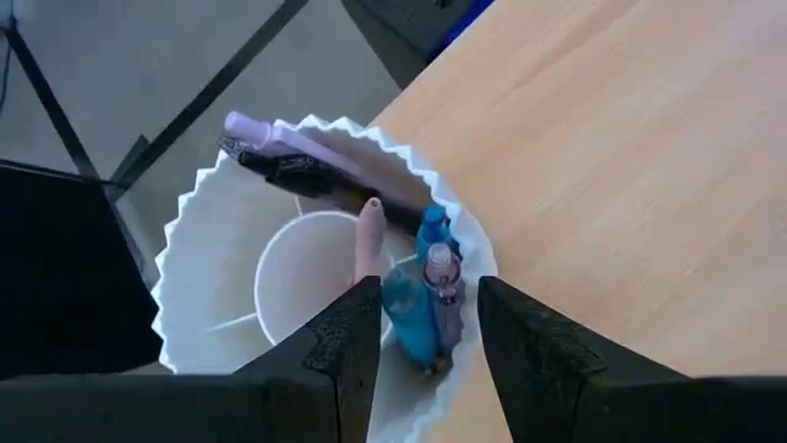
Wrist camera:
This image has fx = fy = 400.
1. What left/right and up/down correction puts the white ribbed holder at x=236, y=220 dead ahead of the jaws?
[A] right 8 cm, then up 0 cm
[B] left 8 cm, then up 0 cm
B
